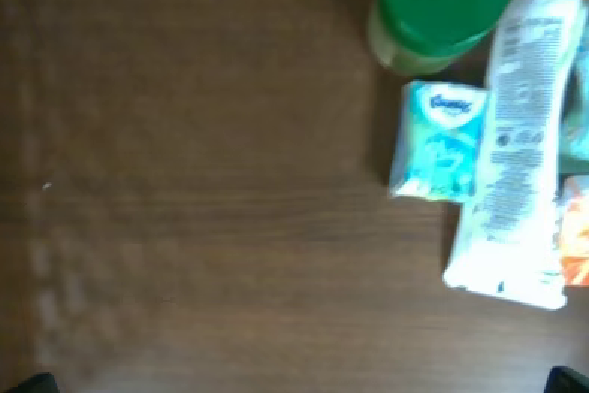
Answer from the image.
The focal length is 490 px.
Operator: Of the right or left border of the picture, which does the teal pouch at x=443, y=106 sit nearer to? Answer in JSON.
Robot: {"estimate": "right"}
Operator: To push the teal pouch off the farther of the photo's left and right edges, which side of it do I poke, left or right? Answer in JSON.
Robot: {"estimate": "right"}
